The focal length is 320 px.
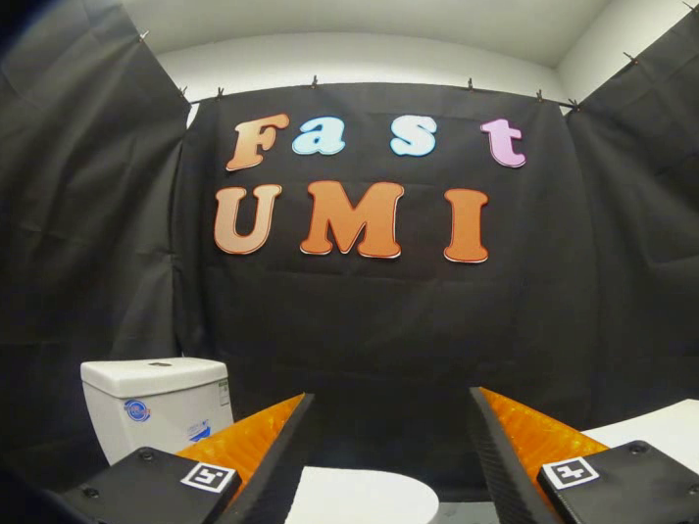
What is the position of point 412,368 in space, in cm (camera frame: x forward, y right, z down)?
(110.5, 22.2, 45.2)

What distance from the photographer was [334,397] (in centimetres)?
113.2

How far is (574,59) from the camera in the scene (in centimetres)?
163.6

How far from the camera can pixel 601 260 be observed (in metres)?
1.024

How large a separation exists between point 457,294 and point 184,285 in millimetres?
1172

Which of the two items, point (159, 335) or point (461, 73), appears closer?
point (159, 335)

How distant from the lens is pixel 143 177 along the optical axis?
4.090 ft

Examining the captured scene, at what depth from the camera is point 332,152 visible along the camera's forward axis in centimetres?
135.5

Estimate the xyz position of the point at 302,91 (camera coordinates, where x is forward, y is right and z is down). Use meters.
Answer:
(1.527, -0.294, -1.070)

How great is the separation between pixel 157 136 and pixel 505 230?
5.727 feet

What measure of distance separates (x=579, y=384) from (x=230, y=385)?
145.1 centimetres

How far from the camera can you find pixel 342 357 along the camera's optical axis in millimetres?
1154

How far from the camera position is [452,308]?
112.8cm

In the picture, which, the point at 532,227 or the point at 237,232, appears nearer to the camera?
the point at 532,227

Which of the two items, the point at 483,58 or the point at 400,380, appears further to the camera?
the point at 483,58

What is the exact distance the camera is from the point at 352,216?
4.112ft

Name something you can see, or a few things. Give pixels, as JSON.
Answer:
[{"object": "white counter", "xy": [670, 431]}]

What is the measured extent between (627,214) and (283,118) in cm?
167.2
